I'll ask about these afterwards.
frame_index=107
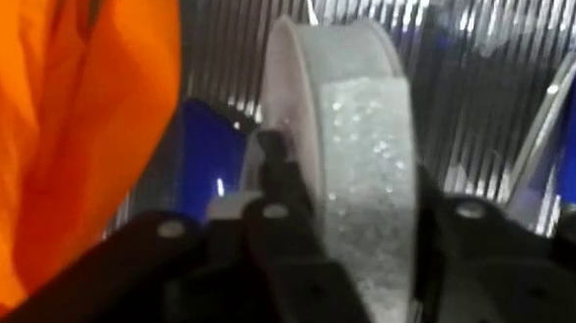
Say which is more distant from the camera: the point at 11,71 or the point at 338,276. the point at 11,71
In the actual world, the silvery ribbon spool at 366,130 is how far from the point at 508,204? 0.097 m
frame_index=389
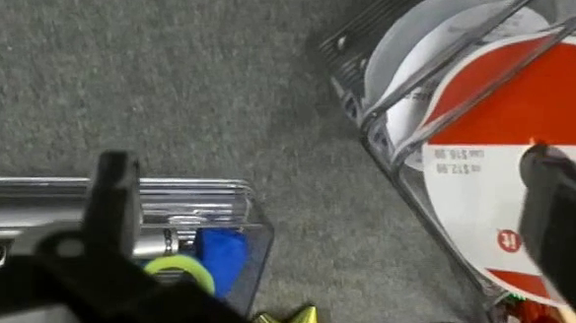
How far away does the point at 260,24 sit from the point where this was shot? 0.321 m
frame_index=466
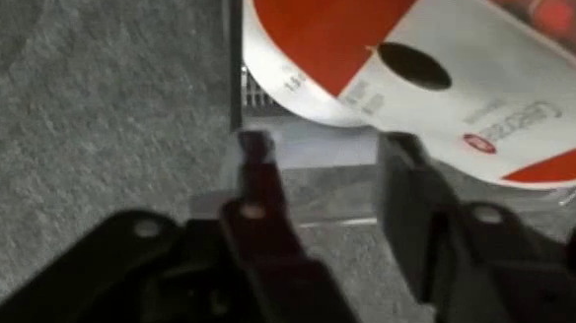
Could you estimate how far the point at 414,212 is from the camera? 0.157 m
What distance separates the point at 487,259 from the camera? 0.119 m
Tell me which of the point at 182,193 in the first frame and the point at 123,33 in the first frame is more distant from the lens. the point at 182,193 in the first frame
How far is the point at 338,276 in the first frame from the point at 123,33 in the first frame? 0.084 m
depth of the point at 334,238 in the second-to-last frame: 0.419 m
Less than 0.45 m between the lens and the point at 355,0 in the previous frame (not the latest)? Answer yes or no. yes
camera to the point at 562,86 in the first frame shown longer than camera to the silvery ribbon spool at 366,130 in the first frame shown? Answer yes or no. yes
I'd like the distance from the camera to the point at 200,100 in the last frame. 0.264 m
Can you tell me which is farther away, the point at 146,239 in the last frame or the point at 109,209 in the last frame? the point at 109,209 in the last frame
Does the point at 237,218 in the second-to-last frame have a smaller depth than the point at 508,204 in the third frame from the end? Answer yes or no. no
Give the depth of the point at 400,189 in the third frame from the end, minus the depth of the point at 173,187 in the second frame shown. -0.209 m
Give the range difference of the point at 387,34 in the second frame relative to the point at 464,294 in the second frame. -0.181 m
